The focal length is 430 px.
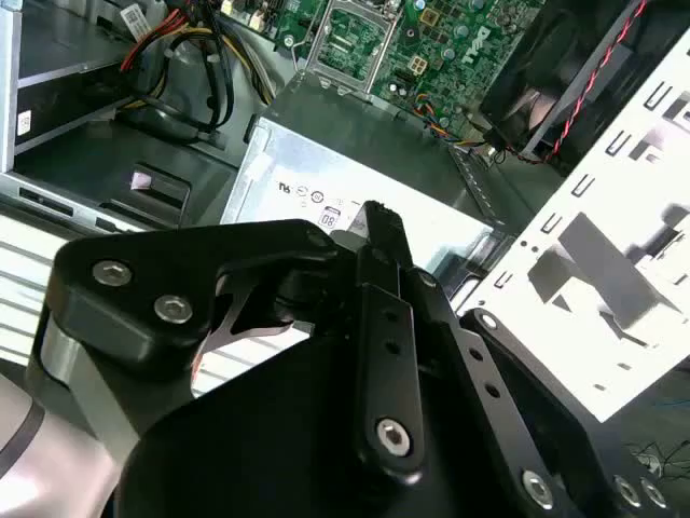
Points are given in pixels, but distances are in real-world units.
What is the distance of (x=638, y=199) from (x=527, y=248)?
0.238 meters

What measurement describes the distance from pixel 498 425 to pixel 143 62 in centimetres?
35.2

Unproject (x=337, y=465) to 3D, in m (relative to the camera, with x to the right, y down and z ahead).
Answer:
(-0.001, 0.032, 0.065)

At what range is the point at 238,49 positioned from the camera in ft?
0.993

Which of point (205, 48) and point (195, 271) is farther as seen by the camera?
point (205, 48)

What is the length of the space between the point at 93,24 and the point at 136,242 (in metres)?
0.315

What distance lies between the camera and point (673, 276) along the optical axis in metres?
0.405

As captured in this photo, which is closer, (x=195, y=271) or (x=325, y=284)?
(x=195, y=271)

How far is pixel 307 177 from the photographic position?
214 millimetres

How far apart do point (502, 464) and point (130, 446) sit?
0.057 meters

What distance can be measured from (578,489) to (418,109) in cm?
29.4

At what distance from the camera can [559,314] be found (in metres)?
0.453

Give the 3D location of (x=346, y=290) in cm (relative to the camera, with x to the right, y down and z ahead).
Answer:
(0.1, 0.9, 11.0)

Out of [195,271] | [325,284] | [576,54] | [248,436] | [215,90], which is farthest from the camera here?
[215,90]

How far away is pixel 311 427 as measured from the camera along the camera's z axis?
69mm

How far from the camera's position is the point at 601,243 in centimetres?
34.2

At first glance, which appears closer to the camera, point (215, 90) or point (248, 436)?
point (248, 436)

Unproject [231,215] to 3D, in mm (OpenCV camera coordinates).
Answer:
(-60, -22, 226)

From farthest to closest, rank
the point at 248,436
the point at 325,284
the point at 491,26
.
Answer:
the point at 491,26, the point at 325,284, the point at 248,436

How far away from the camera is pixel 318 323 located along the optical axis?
11.5 cm

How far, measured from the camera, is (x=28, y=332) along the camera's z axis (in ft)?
1.552

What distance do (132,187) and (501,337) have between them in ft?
0.644

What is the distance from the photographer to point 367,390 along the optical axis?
69mm
